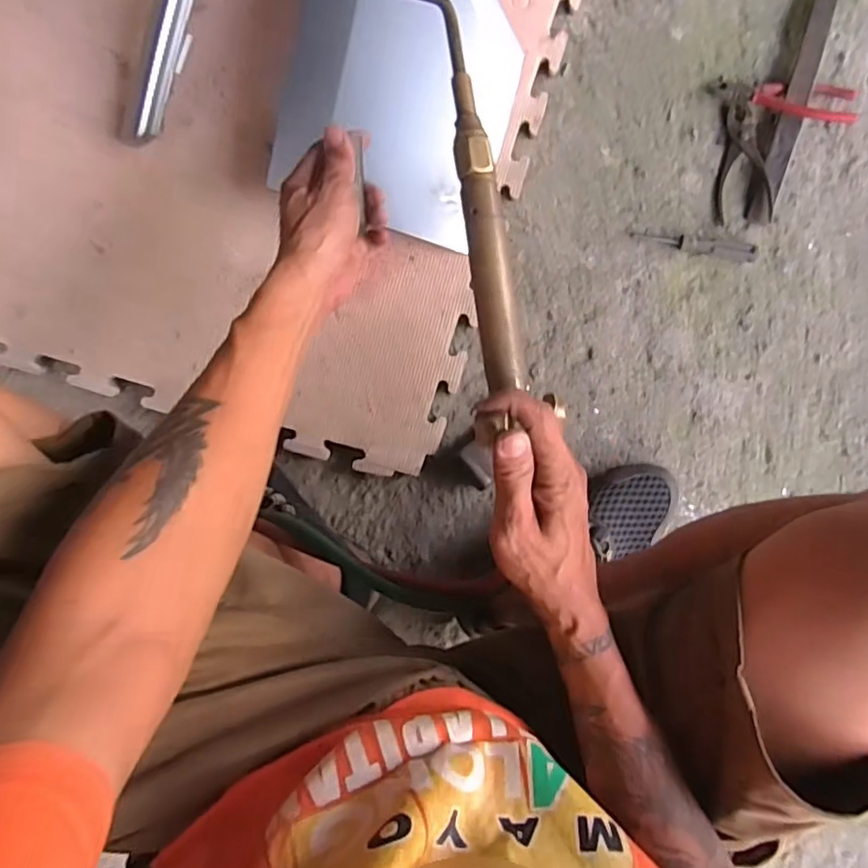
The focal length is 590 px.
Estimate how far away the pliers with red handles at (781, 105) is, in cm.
70.7
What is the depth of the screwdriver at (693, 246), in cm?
70.1
